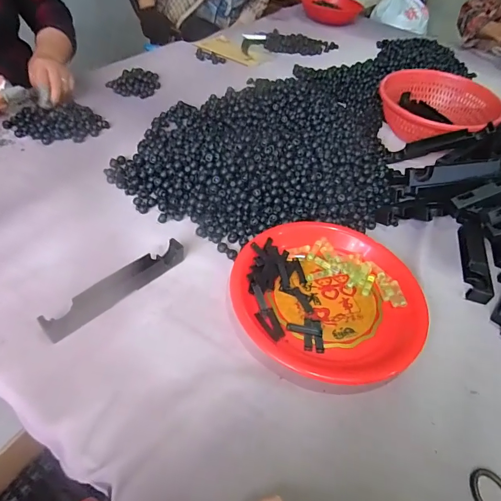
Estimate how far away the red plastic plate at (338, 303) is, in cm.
52.3
